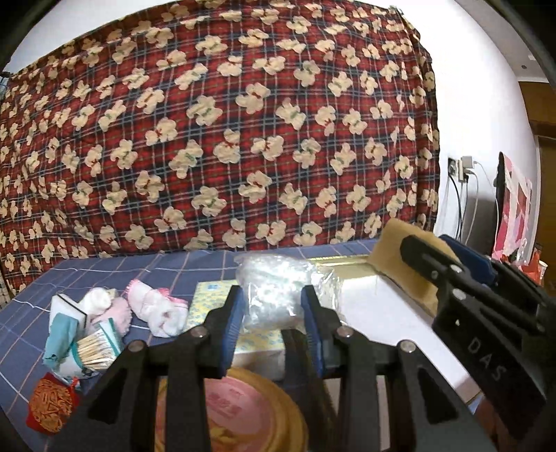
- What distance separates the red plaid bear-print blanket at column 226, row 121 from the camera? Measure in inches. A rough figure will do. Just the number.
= 16
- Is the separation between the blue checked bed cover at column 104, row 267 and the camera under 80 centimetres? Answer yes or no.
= Yes.
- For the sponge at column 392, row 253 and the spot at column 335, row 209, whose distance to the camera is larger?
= spot at column 335, row 209
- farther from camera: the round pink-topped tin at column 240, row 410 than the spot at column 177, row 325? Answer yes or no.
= No.
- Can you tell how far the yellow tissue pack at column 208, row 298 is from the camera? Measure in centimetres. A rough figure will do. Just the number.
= 22
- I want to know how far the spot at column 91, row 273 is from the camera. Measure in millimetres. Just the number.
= 360
